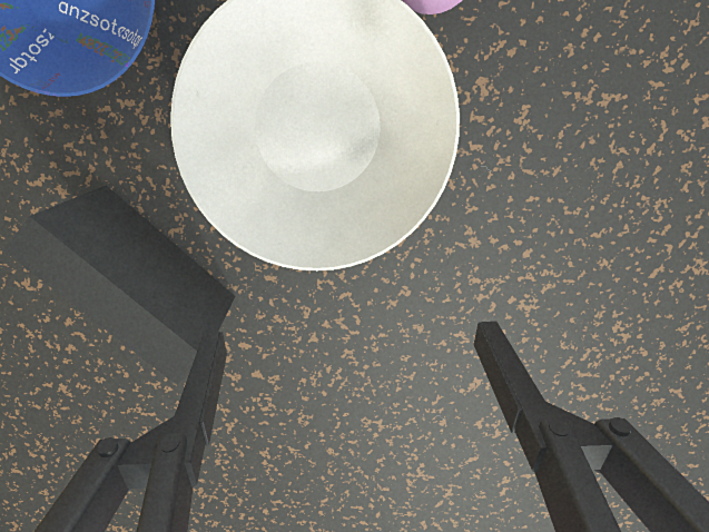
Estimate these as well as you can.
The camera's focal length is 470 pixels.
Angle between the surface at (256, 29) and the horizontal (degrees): 53
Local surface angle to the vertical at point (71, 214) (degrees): 0
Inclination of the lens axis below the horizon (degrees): 70
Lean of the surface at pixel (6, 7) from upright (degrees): 38
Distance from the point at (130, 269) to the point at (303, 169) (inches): 4
